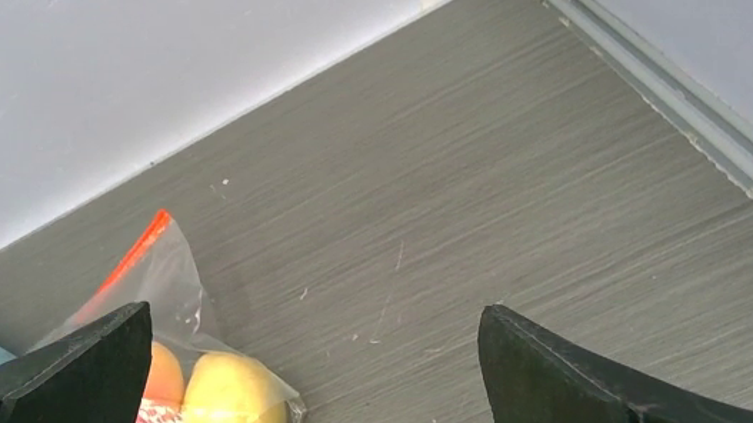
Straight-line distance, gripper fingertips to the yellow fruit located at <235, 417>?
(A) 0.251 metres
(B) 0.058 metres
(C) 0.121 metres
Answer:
A
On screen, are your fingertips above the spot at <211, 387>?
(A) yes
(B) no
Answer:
A
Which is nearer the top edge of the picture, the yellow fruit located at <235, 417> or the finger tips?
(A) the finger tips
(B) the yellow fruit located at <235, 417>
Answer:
A
